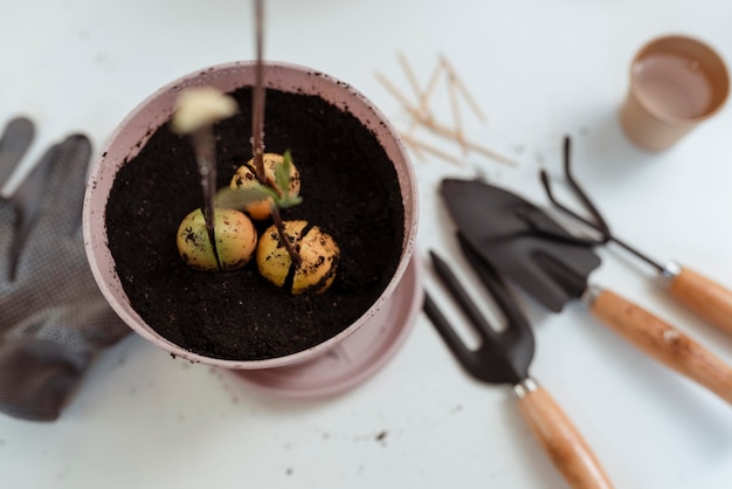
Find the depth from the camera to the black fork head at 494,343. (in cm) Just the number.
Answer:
54
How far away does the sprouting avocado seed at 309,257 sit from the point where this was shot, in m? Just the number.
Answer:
0.44
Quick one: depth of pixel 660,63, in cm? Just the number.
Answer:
58
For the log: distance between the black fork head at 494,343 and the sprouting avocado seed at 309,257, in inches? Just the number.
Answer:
6
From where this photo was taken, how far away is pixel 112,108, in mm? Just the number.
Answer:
592
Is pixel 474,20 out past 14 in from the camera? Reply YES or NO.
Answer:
YES
